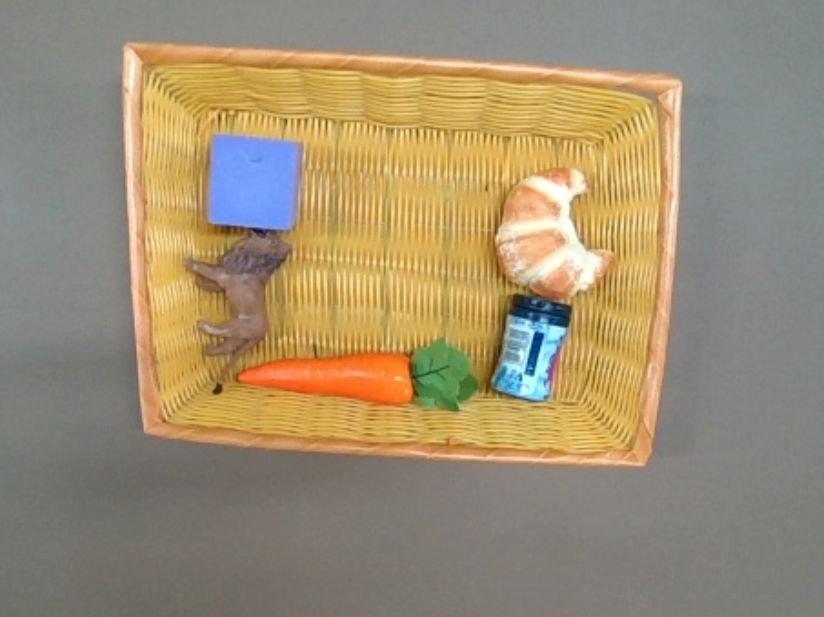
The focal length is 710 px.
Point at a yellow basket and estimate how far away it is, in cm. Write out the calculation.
Position in the image: (417, 144)
Endpoints: (132, 241), (671, 271)
Apparent span = √((671 − 132)² + (271 − 241)²) = 540 px
Real span ≈ 39.4 cm
Depth = focal length × real span ÷ apparent span = 710 × 39.4 ÷ 540 = 51.8 cm
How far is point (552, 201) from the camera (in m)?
0.529
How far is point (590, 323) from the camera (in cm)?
57.7
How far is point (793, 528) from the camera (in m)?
0.616
